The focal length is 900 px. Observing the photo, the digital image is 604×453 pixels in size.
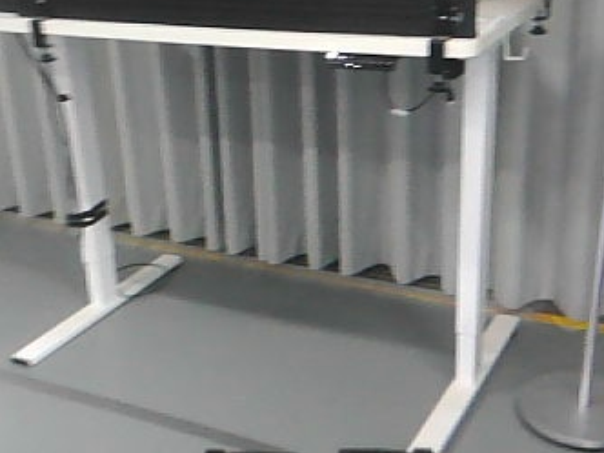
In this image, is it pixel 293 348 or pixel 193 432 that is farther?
pixel 293 348

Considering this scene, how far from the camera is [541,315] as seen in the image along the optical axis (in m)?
2.324

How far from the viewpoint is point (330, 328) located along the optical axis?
2.303 meters

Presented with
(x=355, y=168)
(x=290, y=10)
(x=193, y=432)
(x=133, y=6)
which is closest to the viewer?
(x=290, y=10)

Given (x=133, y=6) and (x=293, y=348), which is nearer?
(x=133, y=6)

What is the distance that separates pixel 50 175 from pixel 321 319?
1.175 metres

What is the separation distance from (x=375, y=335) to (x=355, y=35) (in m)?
0.927

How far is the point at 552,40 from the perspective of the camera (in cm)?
209.4

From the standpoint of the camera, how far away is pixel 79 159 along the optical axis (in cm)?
226.2

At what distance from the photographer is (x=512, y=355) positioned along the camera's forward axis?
2142 mm

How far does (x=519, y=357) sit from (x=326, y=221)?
0.684m

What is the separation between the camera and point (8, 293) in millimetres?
2580

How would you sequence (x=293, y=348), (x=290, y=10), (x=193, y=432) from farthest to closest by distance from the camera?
(x=293, y=348) → (x=193, y=432) → (x=290, y=10)

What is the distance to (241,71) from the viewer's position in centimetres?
248.4

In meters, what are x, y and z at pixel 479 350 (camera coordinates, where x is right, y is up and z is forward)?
(0.393, -0.275, 1.976)

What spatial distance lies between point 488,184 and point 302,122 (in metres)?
0.735

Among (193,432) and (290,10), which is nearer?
(290,10)

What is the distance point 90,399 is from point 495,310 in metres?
1.055

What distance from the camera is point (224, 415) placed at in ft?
6.411

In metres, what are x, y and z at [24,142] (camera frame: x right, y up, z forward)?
(-0.909, 0.273, 2.993)

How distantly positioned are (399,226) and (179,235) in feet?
2.480

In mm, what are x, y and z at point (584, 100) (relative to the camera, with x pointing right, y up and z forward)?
(654, 290, 2096)

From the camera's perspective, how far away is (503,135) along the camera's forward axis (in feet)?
7.268
